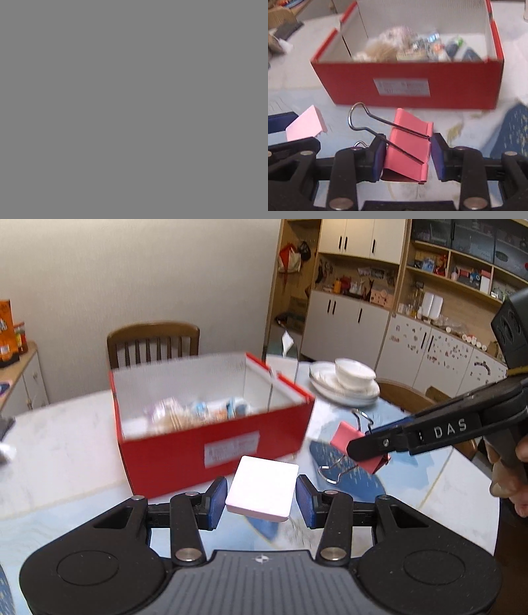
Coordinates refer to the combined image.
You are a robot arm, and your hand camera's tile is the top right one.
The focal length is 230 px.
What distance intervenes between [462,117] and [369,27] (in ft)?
1.001

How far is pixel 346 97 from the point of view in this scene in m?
0.388

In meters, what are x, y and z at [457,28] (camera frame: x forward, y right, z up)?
(0.457, 0.128, 0.165)

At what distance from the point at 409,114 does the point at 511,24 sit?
0.442 metres

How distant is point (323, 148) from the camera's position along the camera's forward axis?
1.188 feet

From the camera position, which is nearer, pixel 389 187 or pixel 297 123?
pixel 297 123

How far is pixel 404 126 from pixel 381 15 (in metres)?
0.383

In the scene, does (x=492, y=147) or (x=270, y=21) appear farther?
(x=270, y=21)

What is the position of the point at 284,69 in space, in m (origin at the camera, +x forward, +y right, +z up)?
(0.538, -0.296, 0.087)

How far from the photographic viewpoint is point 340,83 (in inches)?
14.06

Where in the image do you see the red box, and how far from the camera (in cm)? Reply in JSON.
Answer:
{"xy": [408, 84], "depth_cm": 32.4}

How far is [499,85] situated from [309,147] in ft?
0.813

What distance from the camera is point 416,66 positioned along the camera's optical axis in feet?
0.948

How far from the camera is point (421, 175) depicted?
0.142 m

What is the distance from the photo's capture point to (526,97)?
13.20 inches

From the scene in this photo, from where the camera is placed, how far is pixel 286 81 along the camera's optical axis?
0.504 metres

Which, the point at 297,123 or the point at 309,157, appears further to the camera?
the point at 297,123

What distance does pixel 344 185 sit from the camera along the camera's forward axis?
2.72 inches
